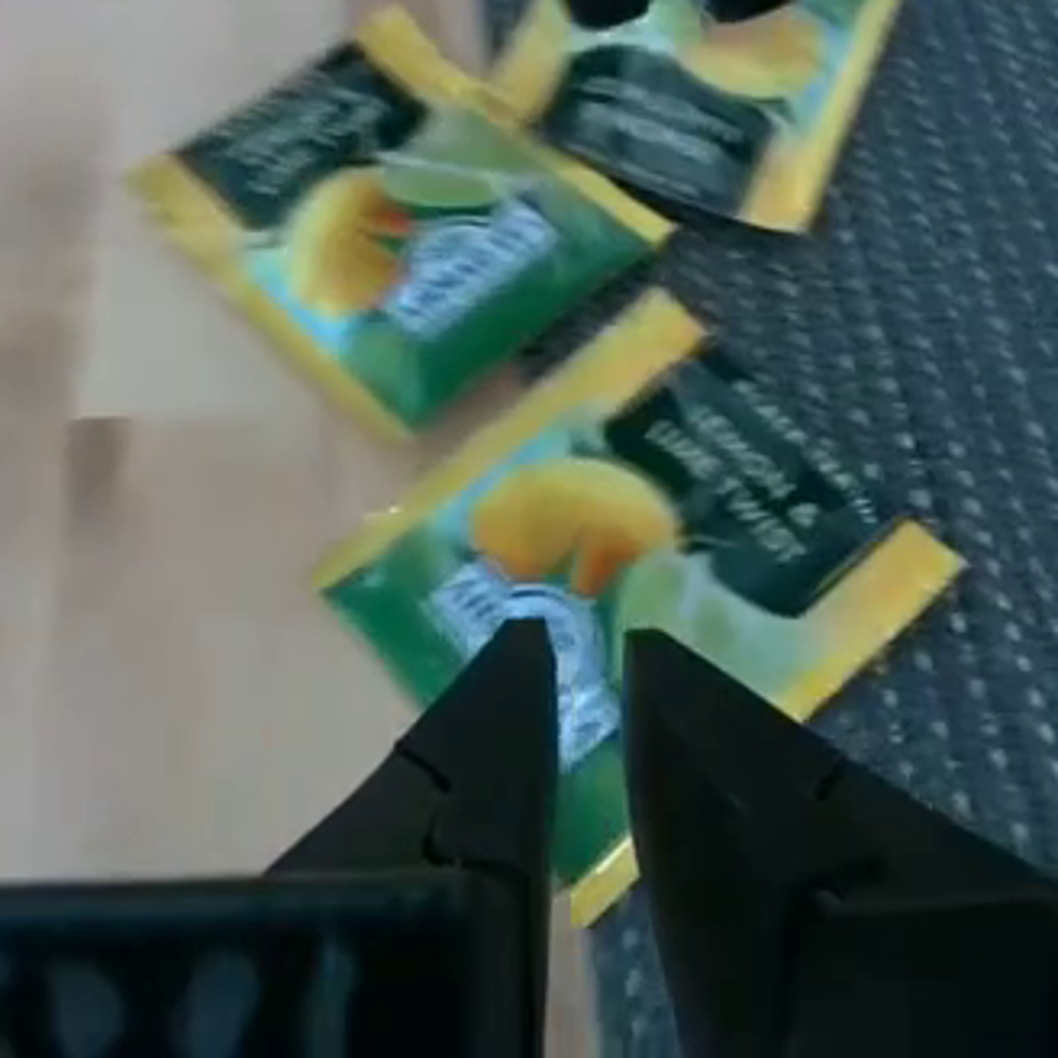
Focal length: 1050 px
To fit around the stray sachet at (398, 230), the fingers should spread 6.1 centimetres.
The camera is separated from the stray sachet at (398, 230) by 18.4 centimetres.
